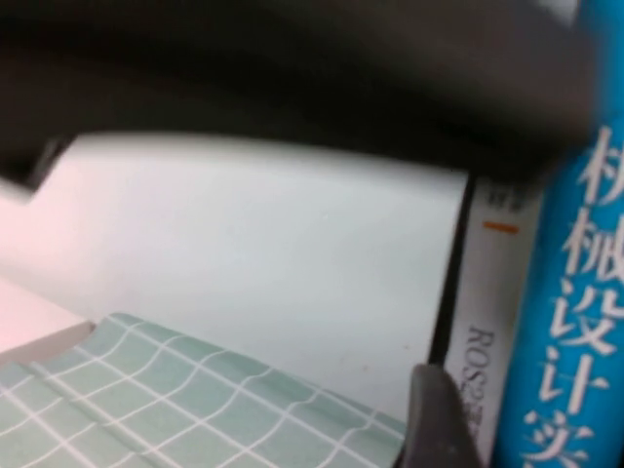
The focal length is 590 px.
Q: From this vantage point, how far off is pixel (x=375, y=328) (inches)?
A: 15.6
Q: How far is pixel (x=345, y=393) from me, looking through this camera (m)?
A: 0.423
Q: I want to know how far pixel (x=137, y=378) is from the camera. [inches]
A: 18.3
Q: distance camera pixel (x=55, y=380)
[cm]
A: 46.7
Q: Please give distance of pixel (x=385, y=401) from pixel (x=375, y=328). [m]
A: 0.052
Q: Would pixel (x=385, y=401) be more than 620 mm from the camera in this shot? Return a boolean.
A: false
